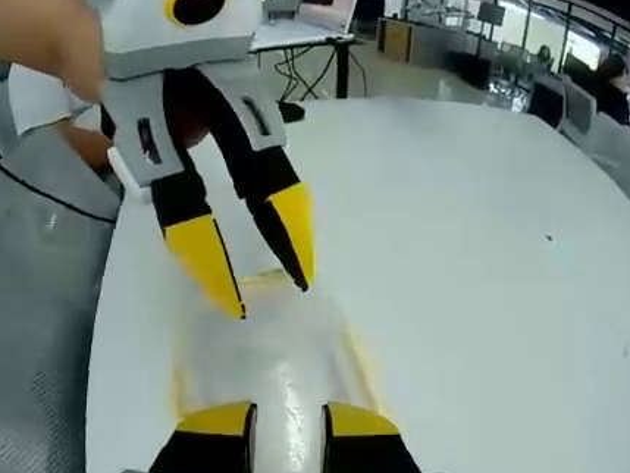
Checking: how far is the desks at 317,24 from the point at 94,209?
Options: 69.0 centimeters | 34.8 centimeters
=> 69.0 centimeters
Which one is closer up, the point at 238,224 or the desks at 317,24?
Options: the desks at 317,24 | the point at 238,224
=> the point at 238,224
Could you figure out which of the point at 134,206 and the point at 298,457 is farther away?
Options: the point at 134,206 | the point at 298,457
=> the point at 134,206
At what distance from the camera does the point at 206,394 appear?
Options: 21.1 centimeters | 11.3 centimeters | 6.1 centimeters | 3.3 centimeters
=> 21.1 centimeters
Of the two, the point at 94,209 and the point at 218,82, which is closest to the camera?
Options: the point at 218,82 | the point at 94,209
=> the point at 218,82
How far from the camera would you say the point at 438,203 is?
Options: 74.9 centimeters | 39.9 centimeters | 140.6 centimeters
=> 39.9 centimeters
